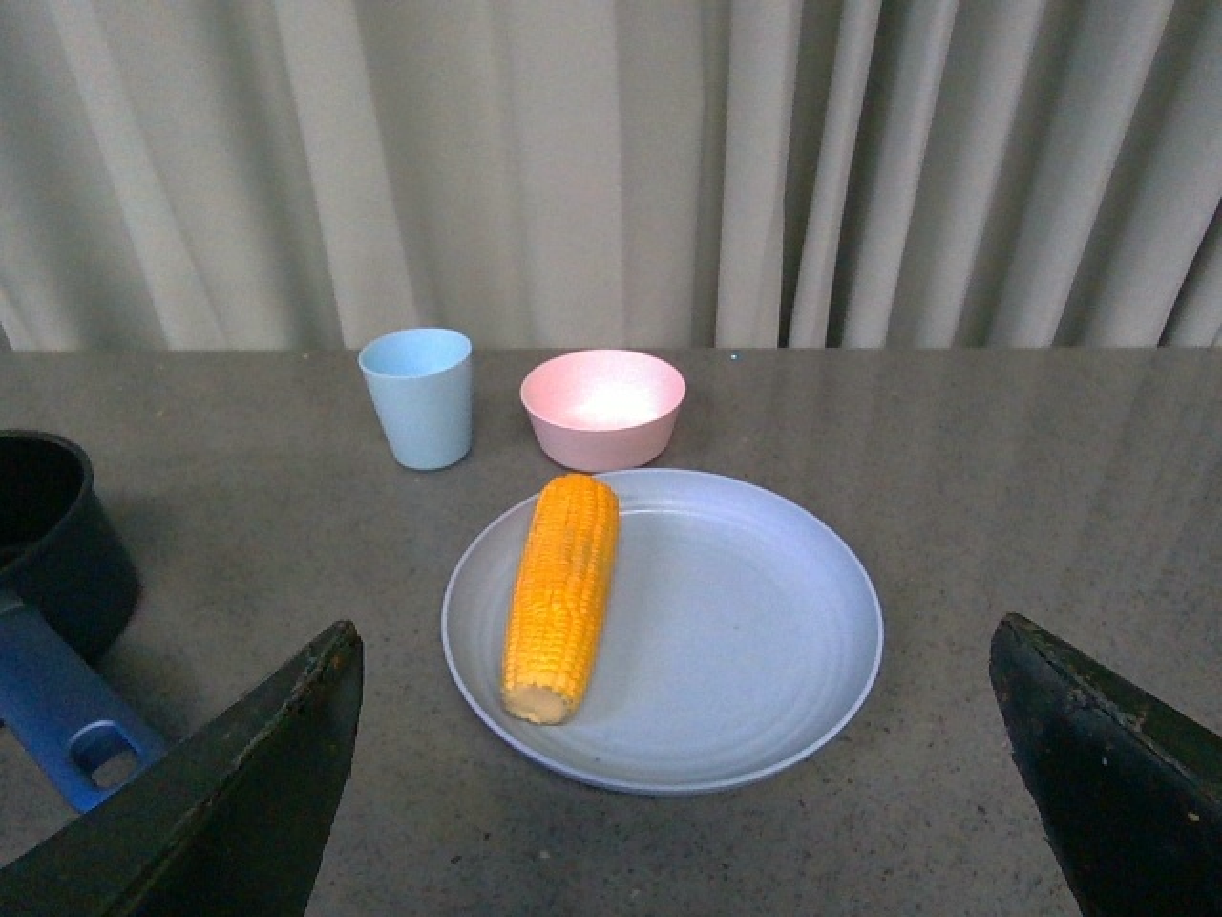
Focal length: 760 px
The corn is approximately 0.05 m in width.
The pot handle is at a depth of 0.26 m.
